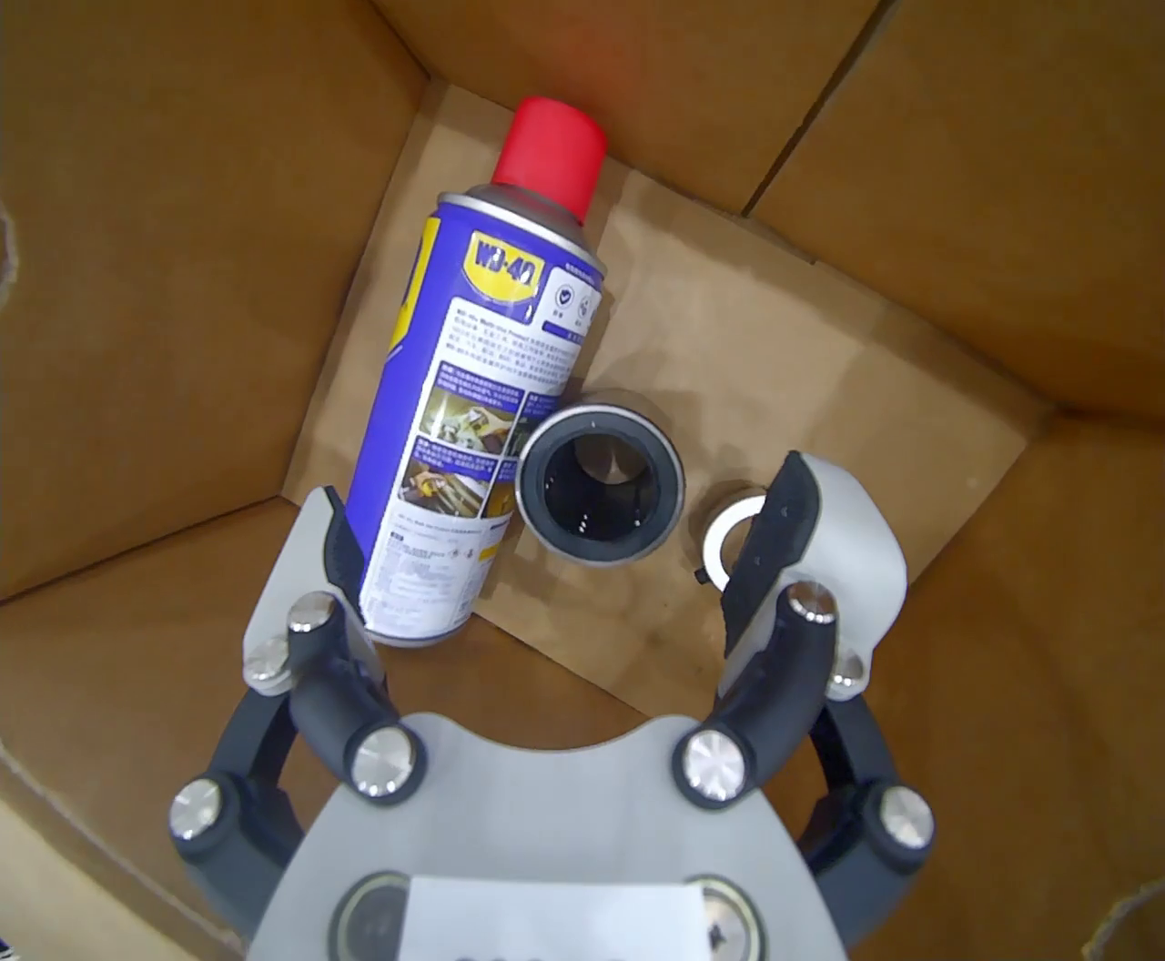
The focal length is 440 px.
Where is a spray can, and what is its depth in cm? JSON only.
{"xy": [503, 291], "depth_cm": 12.3}
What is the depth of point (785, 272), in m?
0.167
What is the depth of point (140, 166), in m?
0.102
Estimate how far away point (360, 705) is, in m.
0.067
